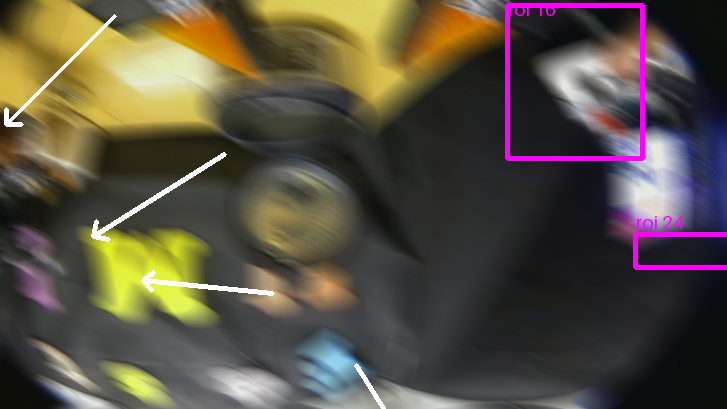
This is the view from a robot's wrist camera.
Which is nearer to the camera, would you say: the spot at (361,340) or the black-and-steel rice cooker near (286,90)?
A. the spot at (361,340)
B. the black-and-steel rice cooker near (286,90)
B
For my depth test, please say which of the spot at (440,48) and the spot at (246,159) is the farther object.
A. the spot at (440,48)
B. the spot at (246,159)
B
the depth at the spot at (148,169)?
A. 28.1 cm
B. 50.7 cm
B
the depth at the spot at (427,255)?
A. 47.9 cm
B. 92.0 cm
B
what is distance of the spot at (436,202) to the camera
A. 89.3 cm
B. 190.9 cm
A
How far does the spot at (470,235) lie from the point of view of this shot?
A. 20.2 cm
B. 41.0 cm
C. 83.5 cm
C
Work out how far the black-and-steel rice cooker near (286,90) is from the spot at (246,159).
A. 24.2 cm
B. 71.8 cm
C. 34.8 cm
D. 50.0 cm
D
